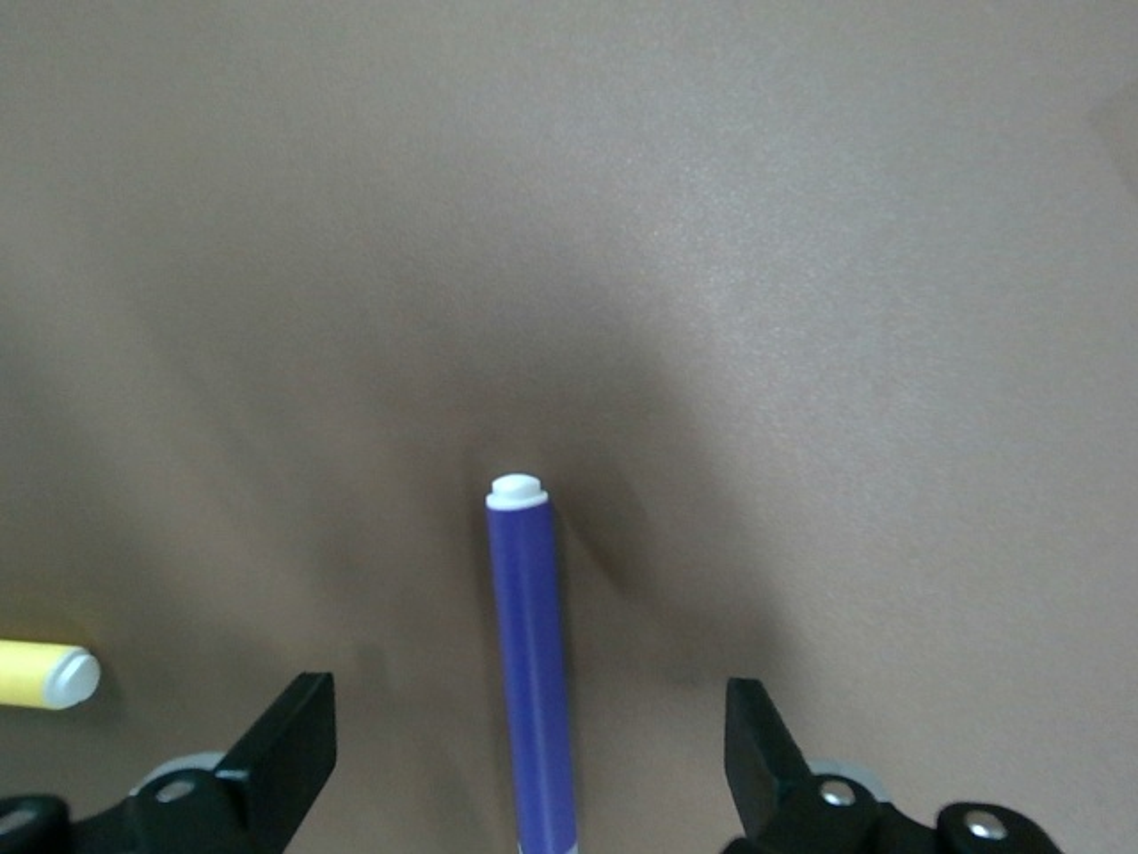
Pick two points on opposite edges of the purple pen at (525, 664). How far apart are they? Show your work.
Real span ≈ 1.5 cm
Edge pixels: (504, 667), (562, 661)
Apparent span = sqrt((562 - 504)^2 + (667 - 661)^2) = 58 px
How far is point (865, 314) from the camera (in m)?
0.157
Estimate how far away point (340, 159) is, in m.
0.163
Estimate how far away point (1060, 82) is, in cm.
14.6
